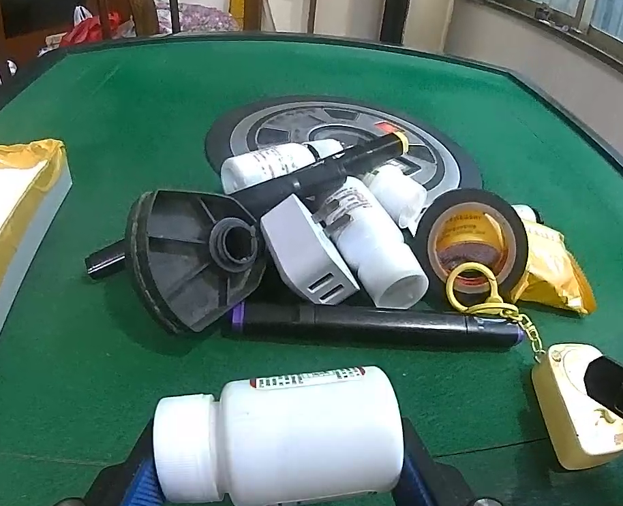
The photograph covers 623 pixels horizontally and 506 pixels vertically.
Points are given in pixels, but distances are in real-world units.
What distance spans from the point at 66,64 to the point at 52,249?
0.46m

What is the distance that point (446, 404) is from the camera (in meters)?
0.16

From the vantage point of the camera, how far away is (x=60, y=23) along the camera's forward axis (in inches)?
61.99

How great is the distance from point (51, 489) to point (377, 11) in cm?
226.9

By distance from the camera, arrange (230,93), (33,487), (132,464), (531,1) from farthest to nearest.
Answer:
(531,1), (230,93), (33,487), (132,464)

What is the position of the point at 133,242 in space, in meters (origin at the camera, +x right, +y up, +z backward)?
(-0.068, 0.006, -0.153)

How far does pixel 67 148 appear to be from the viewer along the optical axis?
294 millimetres

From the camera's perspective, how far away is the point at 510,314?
0.18 meters

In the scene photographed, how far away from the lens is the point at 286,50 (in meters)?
0.55

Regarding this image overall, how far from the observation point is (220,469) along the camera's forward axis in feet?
0.28

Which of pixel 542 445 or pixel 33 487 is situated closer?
pixel 33 487

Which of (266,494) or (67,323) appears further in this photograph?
(67,323)

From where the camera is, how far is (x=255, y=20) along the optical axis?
181.2cm

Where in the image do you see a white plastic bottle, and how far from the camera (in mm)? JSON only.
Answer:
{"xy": [291, 440], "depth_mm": 86}

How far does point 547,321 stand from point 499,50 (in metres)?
1.72

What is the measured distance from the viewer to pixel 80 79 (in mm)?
433

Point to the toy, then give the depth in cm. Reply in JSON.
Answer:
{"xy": [578, 415], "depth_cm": 13.8}

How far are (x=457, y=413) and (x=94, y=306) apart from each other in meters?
0.17

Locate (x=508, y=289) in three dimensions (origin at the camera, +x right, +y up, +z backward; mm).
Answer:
(96, -15, -190)
